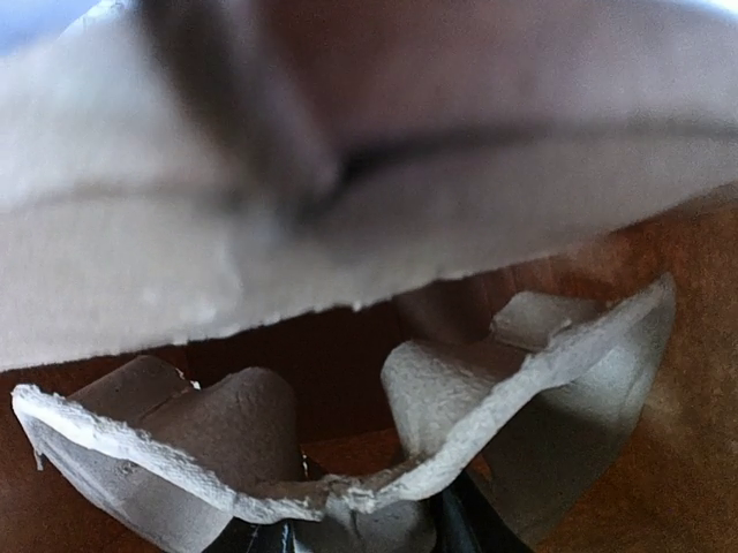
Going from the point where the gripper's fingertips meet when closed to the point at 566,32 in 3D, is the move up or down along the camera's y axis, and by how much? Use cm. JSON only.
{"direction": "up", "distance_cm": 12.7}

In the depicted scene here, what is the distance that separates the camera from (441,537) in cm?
7.4

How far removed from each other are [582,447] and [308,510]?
9.2 cm

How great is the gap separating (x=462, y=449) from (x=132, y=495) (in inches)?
4.49

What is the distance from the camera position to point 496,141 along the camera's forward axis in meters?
0.107

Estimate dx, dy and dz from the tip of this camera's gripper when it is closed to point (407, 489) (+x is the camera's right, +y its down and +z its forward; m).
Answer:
(0.007, -0.013, -0.030)

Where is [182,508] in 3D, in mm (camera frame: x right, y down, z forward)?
(-59, 78, 107)

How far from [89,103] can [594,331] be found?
0.162 metres

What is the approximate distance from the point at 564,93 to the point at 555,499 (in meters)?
0.124

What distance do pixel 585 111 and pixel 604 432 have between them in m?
0.102

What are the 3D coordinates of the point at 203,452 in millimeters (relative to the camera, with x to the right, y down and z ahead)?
(-29, 33, 64)

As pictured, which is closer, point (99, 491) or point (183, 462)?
point (183, 462)

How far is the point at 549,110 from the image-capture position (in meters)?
0.103

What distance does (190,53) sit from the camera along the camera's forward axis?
10.4 centimetres

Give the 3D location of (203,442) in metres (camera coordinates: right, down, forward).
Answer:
(-0.030, 0.032, 0.067)

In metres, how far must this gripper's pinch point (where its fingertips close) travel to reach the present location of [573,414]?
0.068

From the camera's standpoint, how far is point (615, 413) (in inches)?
4.02

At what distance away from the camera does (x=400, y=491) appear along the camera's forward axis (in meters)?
0.064

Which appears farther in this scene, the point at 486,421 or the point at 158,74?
the point at 158,74

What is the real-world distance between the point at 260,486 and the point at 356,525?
0.020m

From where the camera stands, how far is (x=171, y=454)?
0.198ft

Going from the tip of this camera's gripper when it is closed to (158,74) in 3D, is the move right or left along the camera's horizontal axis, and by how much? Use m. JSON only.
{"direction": "left", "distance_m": 0.065}

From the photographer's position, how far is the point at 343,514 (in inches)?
2.60

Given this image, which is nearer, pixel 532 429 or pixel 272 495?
pixel 272 495

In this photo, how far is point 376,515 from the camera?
0.068 meters
